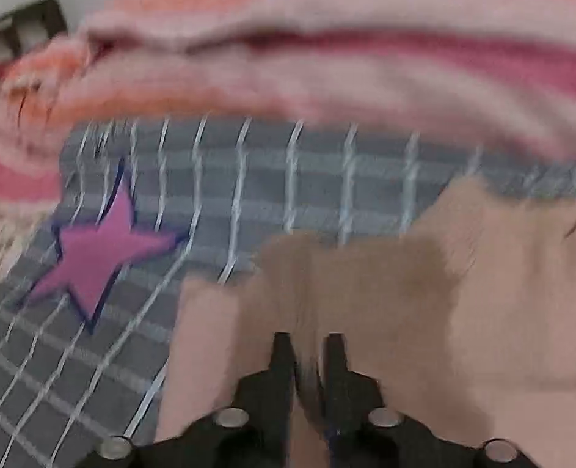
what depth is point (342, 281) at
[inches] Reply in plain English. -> Along the camera's viewing axis, point (342, 281) is 8.3 in out.
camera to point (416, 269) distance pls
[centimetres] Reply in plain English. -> The distance between the lens and point (416, 269) is 20.4 cm.
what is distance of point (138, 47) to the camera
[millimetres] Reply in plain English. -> Point (138, 47) has a depth from the camera of 341 mm.
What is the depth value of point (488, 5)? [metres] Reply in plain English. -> Relative to the camera, point (488, 5) sits at a depth of 0.182 m.
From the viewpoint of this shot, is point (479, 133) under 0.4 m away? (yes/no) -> yes
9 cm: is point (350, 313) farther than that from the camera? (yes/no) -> yes
